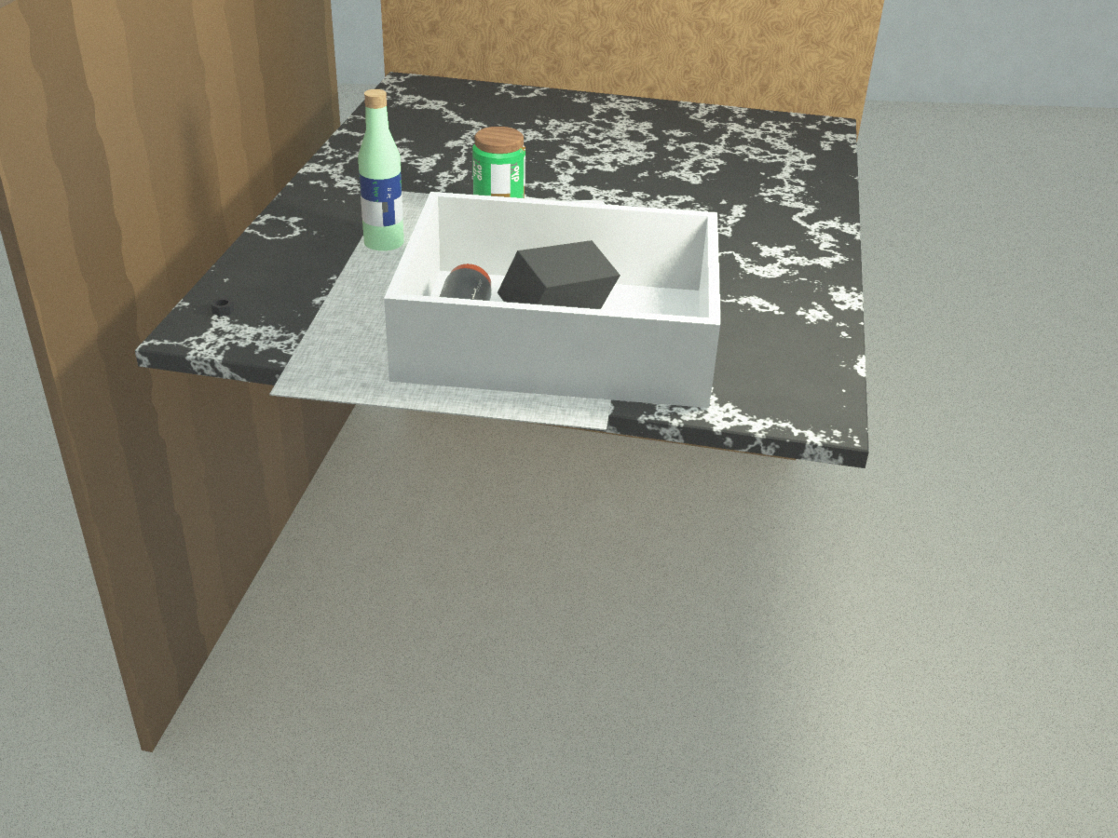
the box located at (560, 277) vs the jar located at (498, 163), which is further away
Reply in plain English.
Depth comparison of the box located at (560, 277) and the jar located at (498, 163): the farther is the jar.
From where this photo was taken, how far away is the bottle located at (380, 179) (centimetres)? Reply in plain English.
Measured from the camera, the bottle located at (380, 179) is 168 cm away.
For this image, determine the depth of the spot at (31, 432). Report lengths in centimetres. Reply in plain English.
The spot at (31, 432) lies at roughly 272 cm from the camera.
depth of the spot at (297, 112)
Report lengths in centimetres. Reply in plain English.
The distance between the lens and the spot at (297, 112) is 224 cm.
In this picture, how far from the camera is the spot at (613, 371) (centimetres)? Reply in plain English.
Relative to the camera, the spot at (613, 371) sits at a depth of 143 cm.
